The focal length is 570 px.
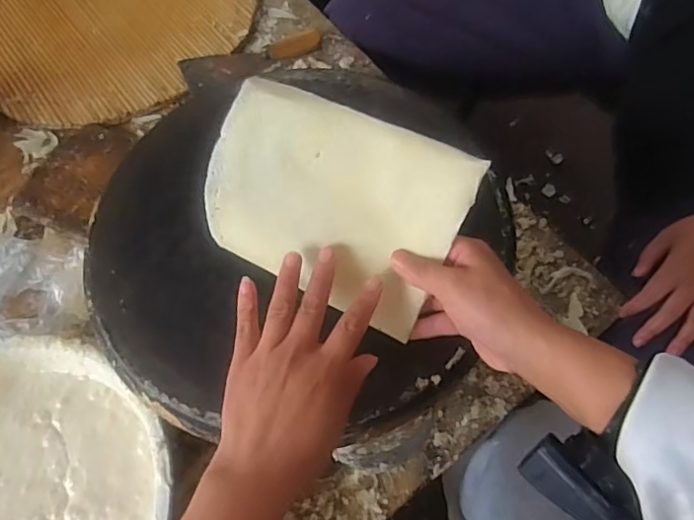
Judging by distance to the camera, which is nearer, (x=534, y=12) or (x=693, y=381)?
(x=693, y=381)

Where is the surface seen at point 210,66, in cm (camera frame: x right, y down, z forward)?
(-18.6, -26.7, 76.1)

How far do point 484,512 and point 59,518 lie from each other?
37.7 cm

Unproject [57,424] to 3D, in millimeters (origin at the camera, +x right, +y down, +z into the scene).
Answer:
(-257, 145, 518)

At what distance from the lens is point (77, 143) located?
715mm

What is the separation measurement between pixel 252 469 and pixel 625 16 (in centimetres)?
60.4

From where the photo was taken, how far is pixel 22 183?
27.42 inches

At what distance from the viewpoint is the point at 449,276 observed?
0.38 metres

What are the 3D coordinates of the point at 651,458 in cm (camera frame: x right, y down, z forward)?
(16.6, 10.7, 31.9)

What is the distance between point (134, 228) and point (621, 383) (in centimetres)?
39.9

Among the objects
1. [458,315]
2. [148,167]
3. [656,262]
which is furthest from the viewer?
[656,262]

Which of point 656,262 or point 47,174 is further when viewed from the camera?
point 47,174

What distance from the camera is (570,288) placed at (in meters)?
0.63

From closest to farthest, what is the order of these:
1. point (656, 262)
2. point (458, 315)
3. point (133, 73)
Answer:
point (458, 315) < point (656, 262) < point (133, 73)

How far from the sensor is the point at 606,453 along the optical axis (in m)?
0.33

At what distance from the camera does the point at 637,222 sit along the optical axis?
2.170ft

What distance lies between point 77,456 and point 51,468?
22mm

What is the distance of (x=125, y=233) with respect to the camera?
19.91 inches

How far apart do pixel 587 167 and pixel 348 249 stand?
3.070 ft

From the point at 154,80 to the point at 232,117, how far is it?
1.403 ft

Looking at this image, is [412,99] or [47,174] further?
[47,174]

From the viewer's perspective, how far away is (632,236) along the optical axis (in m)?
0.66

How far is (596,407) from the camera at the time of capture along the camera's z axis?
343 mm
